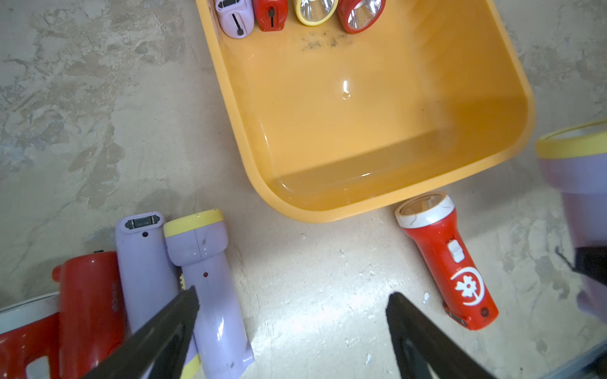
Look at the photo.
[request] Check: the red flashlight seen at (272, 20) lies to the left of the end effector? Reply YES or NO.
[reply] YES
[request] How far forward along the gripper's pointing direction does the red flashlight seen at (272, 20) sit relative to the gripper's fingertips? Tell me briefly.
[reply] Roughly 20.4cm.
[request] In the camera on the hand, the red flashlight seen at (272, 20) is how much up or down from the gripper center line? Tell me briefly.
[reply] 13.1cm up in the tool frame.
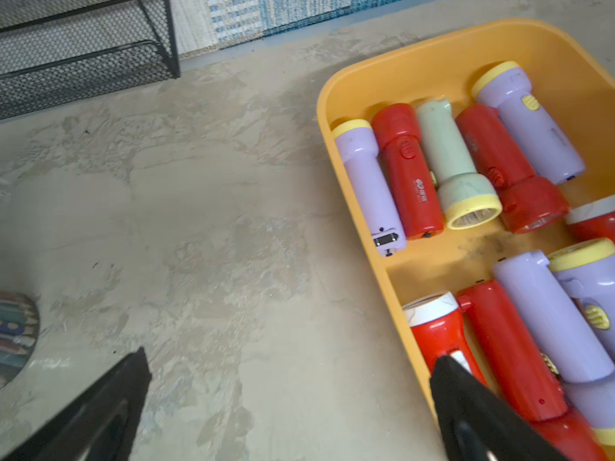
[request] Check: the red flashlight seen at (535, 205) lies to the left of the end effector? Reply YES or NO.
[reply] NO
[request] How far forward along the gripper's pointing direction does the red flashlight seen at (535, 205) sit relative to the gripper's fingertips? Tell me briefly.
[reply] Roughly 15.6cm.
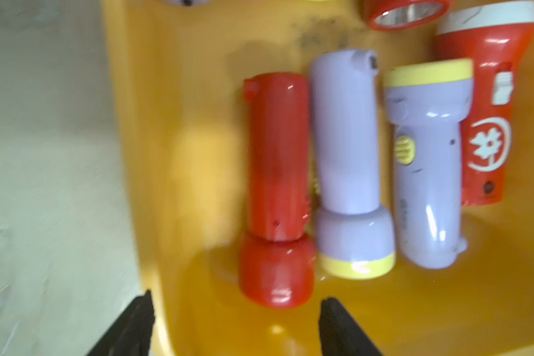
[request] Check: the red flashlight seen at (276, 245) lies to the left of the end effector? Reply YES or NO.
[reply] NO
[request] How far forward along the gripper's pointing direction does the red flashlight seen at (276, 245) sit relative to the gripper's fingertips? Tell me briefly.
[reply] Roughly 6.4cm.
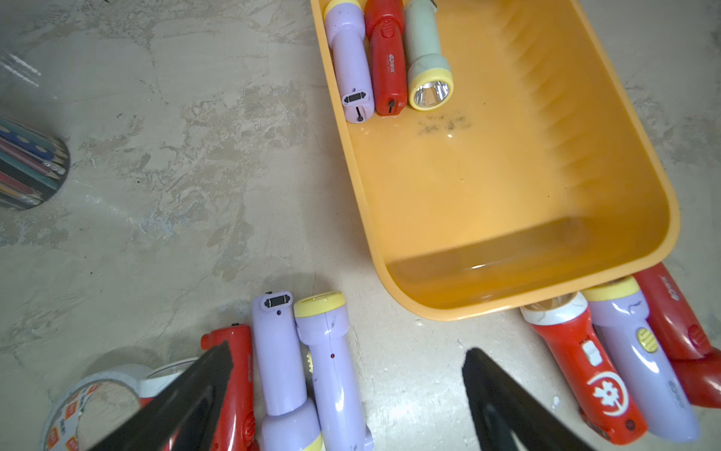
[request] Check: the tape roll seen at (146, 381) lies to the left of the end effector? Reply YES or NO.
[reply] YES
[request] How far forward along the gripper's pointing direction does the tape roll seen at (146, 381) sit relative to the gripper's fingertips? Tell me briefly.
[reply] Roughly 5.5cm.
